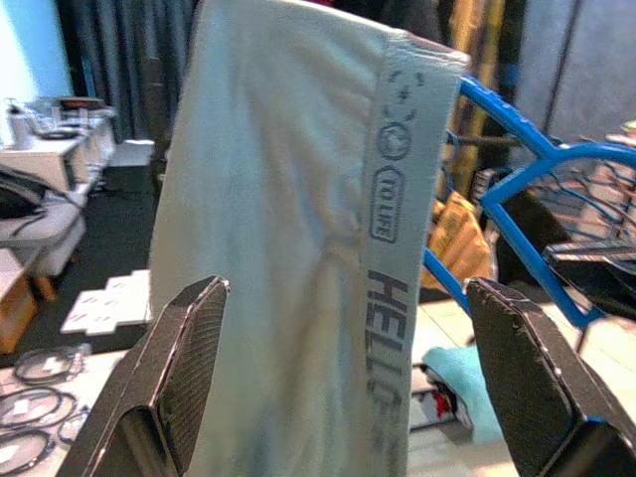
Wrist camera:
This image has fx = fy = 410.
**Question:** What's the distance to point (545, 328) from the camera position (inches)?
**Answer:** 3.1 inches.

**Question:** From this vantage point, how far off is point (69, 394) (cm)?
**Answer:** 107.4 centimeters.

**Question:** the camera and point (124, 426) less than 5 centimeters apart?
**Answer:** No.

